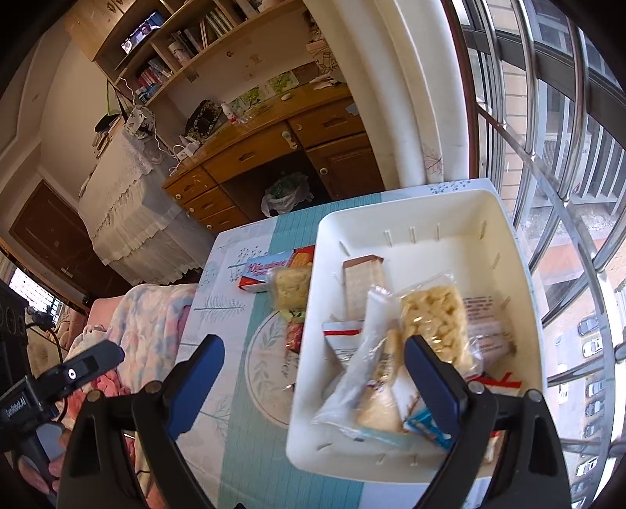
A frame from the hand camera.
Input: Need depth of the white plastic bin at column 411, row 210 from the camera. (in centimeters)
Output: about 29.4 centimeters
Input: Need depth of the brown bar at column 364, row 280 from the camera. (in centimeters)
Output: about 33.3 centimeters
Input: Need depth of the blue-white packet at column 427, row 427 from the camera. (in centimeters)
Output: about 16.9 centimeters
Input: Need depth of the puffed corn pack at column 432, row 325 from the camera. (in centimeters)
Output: about 19.0 centimeters
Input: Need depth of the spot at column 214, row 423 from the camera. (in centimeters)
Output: about 32.8 centimeters
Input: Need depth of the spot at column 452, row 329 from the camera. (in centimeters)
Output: about 17.6 centimeters
